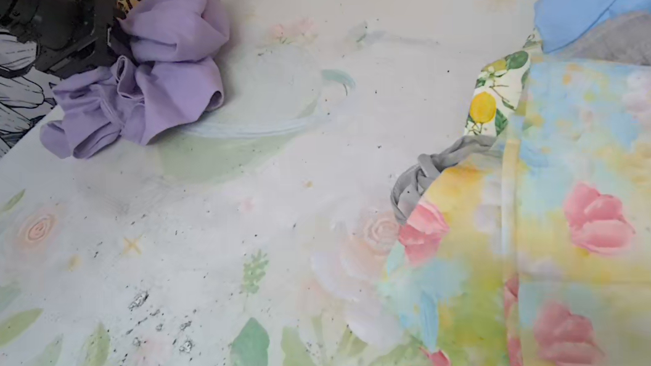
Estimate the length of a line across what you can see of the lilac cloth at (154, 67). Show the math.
True span ≈ 25.6 cm
Endpoints: (40, 138), (228, 22)
Apparent span = √((228 - 40)² + (138 - 22)²) = 221 px
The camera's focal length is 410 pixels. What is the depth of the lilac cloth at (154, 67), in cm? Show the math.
Depth = focal length · true span / apparent span = 410 · 25.6 / 221 = 47.5 cm
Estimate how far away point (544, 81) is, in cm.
25.4
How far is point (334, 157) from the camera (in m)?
0.376
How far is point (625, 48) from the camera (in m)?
0.258
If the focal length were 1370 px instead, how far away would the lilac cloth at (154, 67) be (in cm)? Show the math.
Depth = focal length · true span / apparent span = 1370 · 25.6 / 221 = 158.7 cm
